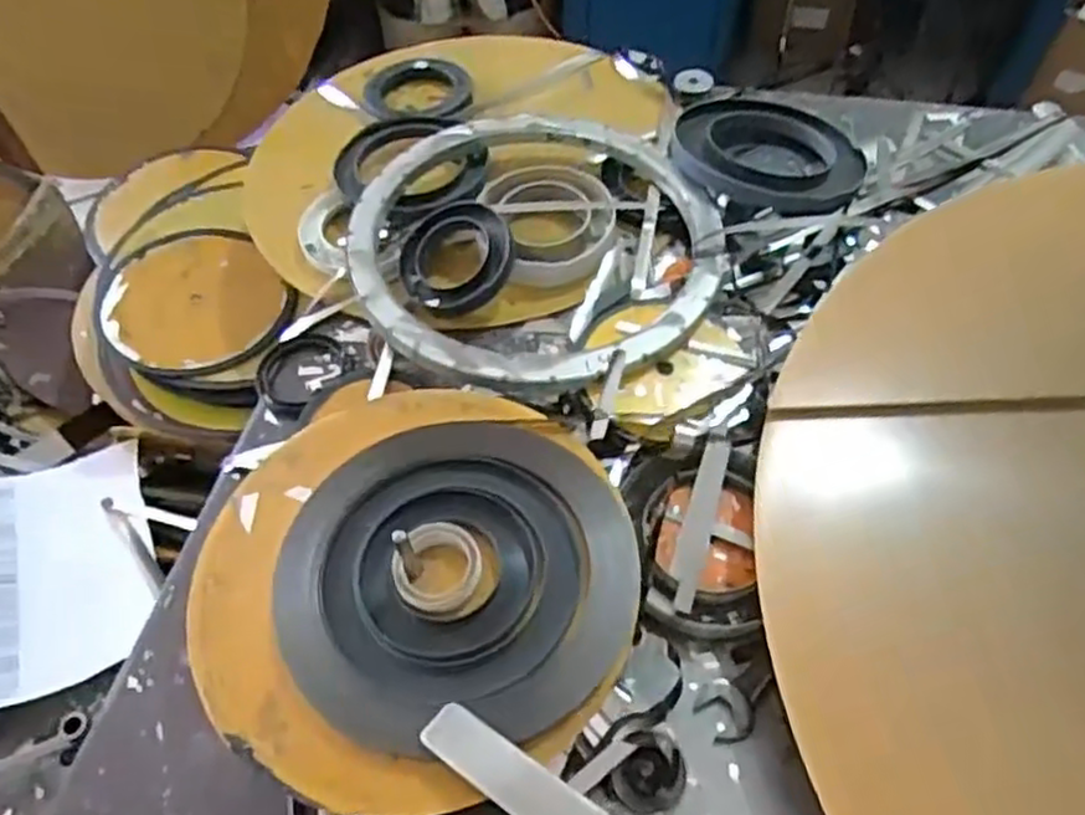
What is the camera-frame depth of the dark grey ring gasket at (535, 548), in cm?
55.3
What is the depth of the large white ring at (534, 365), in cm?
76.1
